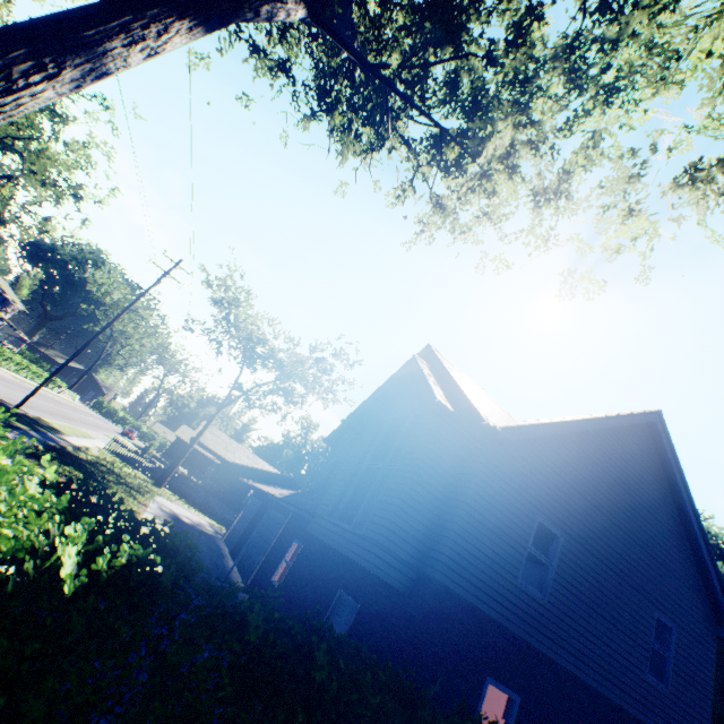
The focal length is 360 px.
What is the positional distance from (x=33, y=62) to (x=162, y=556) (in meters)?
4.04

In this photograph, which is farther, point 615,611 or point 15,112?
point 615,611

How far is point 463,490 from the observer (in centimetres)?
828

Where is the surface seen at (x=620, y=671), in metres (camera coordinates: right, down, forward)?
(6.39, 7.65, 8.95)

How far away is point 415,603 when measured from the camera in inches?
285

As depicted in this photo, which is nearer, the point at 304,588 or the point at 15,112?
the point at 15,112

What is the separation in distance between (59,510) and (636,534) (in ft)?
43.3

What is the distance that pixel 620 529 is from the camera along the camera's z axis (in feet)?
33.0

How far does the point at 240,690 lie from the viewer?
2.81 metres

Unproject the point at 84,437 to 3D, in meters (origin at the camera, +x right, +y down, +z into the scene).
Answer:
(-20.59, 5.58, 26.84)

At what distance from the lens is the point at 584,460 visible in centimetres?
1003

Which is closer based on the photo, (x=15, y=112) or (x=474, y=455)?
(x=15, y=112)

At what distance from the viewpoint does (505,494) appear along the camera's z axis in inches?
337

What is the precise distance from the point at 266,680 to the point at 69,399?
2894 inches

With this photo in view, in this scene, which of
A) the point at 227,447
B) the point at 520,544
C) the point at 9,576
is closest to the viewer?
the point at 9,576

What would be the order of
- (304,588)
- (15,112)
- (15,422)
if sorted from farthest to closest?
(15,422), (304,588), (15,112)

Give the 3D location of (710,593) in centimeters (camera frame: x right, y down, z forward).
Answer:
(1064, 705, 1104)

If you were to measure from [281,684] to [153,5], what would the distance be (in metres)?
6.14

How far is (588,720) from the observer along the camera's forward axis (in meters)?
8.21

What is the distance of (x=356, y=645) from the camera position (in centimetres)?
411

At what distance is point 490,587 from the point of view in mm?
7836

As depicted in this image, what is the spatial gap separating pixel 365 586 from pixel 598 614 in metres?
5.89

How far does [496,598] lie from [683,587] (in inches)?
292
